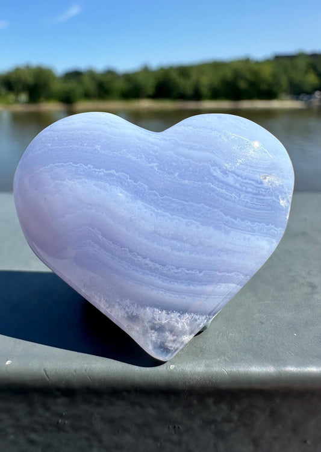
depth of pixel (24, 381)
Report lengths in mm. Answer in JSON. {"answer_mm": 119}
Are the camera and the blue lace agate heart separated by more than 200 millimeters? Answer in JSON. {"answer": false}
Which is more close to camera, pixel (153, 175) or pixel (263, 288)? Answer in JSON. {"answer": "pixel (153, 175)"}
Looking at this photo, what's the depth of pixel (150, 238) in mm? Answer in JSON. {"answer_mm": 119}
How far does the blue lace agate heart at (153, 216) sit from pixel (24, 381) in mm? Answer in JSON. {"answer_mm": 45}
